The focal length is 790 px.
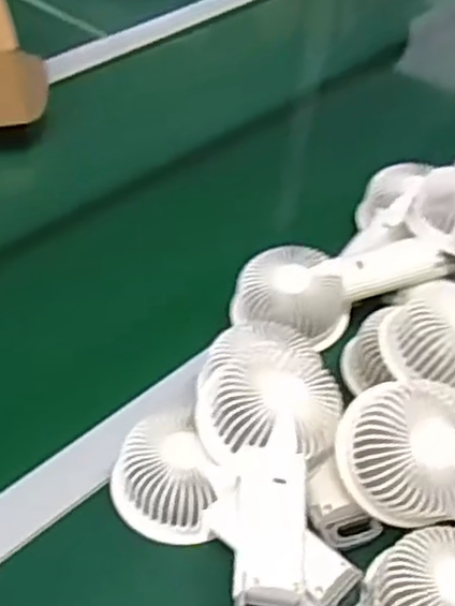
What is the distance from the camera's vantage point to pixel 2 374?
3.445ft

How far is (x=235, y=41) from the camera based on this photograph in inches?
47.80

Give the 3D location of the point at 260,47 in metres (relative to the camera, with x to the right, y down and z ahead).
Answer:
(0.046, -0.373, 1.241)

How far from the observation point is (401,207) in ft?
2.278

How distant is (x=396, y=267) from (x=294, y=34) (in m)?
0.731

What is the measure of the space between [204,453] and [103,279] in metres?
0.674

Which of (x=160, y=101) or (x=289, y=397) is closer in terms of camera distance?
(x=289, y=397)

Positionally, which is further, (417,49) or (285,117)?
(417,49)

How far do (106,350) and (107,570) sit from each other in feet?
2.282

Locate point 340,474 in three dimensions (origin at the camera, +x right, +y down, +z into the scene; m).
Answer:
(0.070, 0.106, 0.483)

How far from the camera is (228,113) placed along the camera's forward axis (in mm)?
1235

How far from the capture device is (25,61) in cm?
81.3

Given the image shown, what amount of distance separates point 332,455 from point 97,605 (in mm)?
174

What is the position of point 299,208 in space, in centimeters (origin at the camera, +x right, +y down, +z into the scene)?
(12.0, -15.5, 137.7)

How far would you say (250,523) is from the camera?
442 millimetres

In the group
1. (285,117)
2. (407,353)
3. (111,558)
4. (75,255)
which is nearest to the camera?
(111,558)

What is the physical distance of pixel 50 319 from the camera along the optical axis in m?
1.103

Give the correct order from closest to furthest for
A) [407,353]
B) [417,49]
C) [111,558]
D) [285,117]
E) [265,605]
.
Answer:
[265,605] → [111,558] → [407,353] → [285,117] → [417,49]

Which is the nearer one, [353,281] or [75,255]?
[353,281]

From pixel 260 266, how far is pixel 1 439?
57.5cm

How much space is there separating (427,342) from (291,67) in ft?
2.772

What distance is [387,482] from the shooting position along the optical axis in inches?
18.28

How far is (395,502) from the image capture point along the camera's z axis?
463mm
